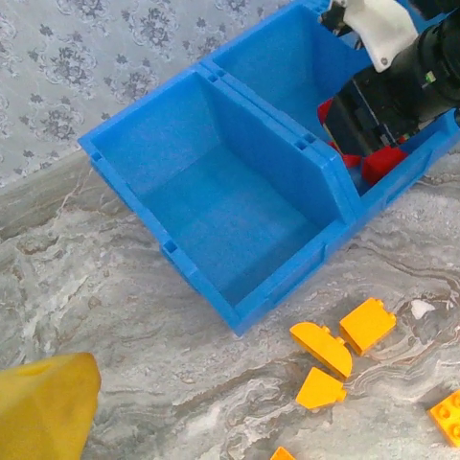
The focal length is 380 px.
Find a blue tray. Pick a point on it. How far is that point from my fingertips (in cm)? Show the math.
Where the fingertips would meet: pixel (284, 372), depth ~ 9.3 cm
Blue tray: pixel (221, 160), depth ~ 47.6 cm
Ahead = object depth - fingertip depth = 47.6 - 9.3 = 38.3 cm
Right of the fingertips ~ -7.3 cm
Down from the fingertips ~ -12.4 cm
Distance = sqrt(ahead**2 + right**2 + down**2) = sqrt(38.3**2 + (-7.3)**2 + (-12.4)**2) = 40.9 cm
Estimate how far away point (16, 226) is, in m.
0.475
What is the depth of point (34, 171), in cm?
52.1
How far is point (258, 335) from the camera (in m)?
0.369
